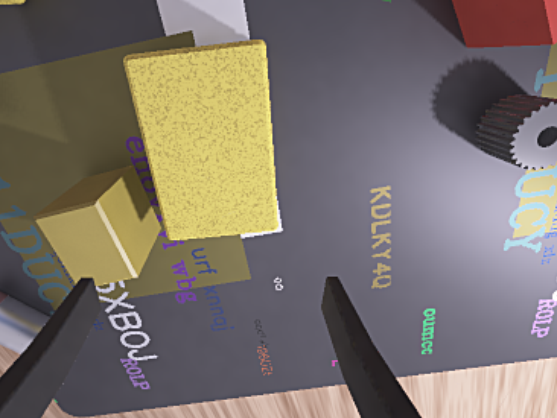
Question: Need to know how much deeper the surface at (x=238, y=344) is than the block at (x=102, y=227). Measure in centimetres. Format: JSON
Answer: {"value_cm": 11.3}

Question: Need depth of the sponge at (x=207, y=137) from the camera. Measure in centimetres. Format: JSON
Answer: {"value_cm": 12.7}

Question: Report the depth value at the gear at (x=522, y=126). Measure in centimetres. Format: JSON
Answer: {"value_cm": 15.2}

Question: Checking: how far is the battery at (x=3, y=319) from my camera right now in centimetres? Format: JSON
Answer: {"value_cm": 17.7}

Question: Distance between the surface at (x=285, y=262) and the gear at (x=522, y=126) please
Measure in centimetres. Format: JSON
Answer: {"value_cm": 14.3}

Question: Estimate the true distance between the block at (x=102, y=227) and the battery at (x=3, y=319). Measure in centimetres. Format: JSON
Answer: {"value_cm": 13.0}

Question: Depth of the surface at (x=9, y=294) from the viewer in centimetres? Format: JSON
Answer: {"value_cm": 19.3}

